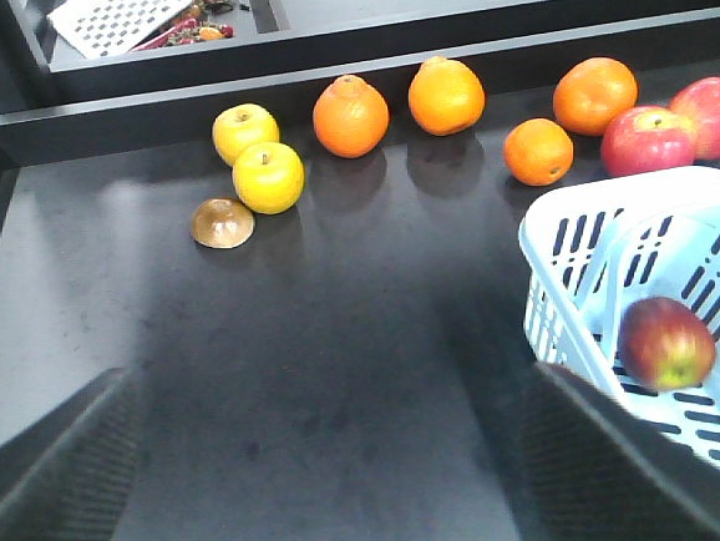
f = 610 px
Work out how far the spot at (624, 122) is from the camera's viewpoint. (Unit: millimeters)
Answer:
675
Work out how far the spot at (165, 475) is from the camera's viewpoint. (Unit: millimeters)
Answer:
517
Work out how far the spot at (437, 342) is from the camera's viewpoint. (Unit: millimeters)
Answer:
596
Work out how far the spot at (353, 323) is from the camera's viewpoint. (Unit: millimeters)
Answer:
612
